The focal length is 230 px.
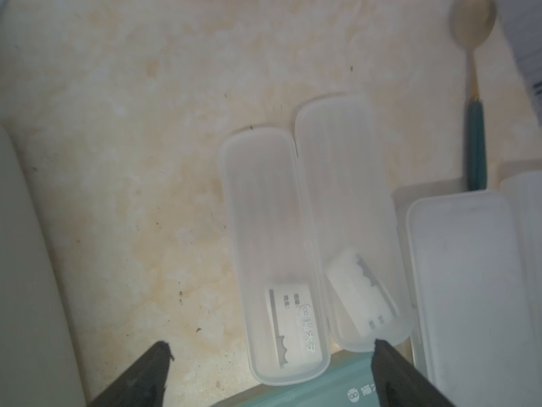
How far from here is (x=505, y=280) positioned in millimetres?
196

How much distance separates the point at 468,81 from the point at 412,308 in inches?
8.66

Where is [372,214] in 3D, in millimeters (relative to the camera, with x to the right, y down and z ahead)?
(99, 11, 222)

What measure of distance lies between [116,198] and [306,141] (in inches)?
7.80

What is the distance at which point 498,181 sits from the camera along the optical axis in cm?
22.2

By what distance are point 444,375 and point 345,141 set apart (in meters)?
0.214

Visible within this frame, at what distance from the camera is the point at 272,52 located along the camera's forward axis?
0.244m

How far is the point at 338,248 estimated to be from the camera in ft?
0.718

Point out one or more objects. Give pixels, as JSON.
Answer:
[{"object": "frosted clear pencil case", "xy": [268, 229]}]

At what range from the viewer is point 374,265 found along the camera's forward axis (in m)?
0.216

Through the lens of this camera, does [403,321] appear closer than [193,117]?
Yes

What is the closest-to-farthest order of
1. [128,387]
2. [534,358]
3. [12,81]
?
1. [128,387]
2. [534,358]
3. [12,81]

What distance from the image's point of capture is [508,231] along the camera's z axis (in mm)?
201

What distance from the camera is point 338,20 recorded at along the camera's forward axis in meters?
0.246

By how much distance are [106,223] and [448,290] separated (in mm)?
326

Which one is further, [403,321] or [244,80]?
[244,80]

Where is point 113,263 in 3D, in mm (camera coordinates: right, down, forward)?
(-155, 55, 222)

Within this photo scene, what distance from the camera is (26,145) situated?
0.779ft
